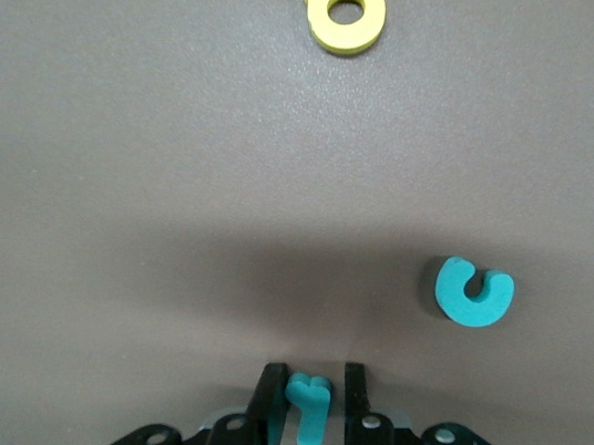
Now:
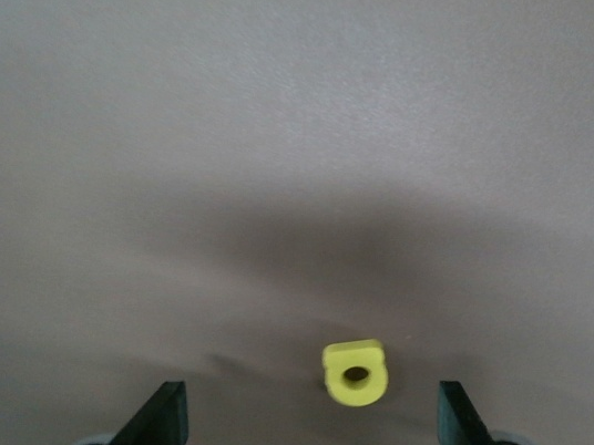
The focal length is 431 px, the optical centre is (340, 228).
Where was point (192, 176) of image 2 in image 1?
out of view
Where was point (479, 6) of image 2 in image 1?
out of view
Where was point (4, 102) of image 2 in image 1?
out of view
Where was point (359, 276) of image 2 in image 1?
out of view
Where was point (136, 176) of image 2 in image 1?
out of view
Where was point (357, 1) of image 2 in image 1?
out of view
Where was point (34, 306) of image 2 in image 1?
out of view
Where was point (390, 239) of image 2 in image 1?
out of view
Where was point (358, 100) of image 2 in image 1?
out of view
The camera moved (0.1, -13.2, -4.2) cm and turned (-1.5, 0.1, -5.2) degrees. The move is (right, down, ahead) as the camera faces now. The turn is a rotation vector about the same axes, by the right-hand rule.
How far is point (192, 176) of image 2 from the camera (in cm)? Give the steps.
Same point in image 1: out of view, so can't triangulate
Depth by eye ~ 16.7 cm
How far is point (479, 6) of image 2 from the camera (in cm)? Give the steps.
Same point in image 1: out of view, so can't triangulate
Depth by eye ~ 15.6 cm
